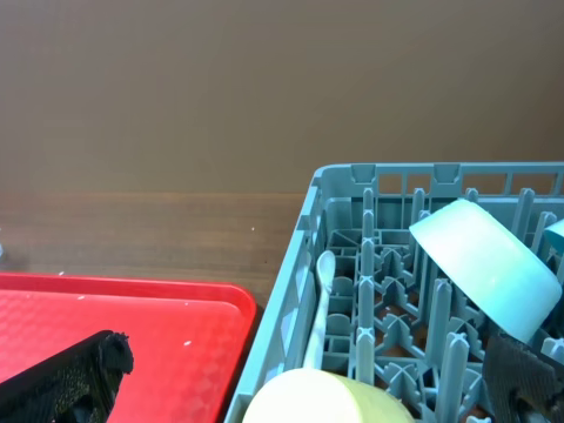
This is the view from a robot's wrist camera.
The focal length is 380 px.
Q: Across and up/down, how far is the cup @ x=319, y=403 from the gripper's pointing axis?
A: Right 0.7 centimeters, down 6.9 centimeters.
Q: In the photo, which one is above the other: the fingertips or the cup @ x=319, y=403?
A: The fingertips.
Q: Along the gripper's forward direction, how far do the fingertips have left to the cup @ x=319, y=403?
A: Roughly 4.0 centimeters.
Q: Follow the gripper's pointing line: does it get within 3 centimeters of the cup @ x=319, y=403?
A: No.
